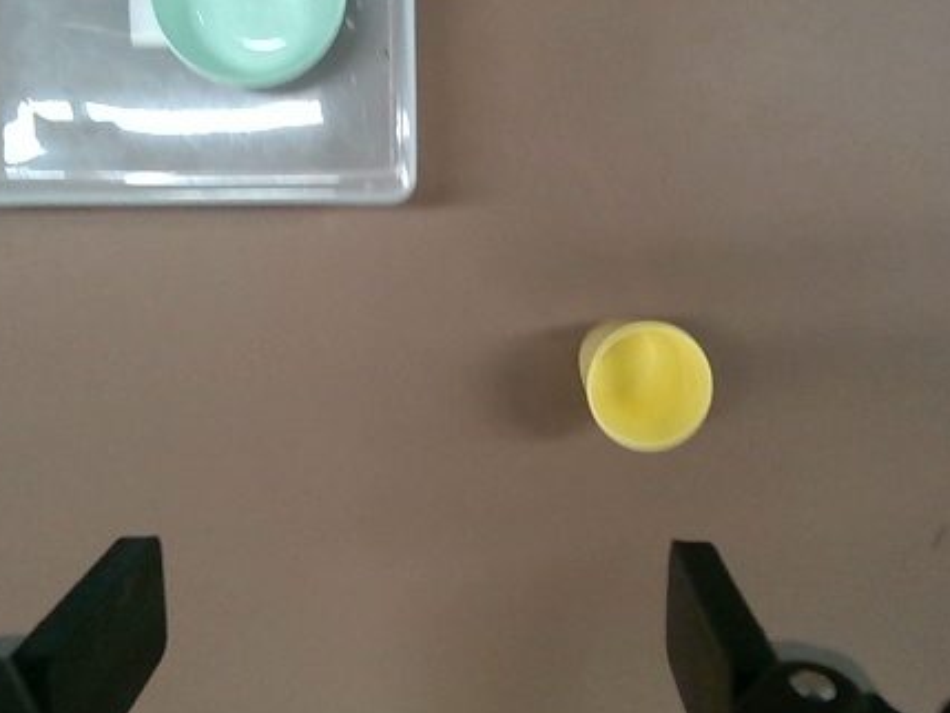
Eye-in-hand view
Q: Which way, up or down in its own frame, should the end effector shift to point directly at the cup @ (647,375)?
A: Down
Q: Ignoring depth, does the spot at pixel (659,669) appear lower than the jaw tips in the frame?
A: Yes
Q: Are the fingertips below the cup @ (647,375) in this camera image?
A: Yes
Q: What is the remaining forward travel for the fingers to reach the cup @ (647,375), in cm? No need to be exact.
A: 40 centimetres
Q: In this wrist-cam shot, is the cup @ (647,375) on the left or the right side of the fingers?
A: Right
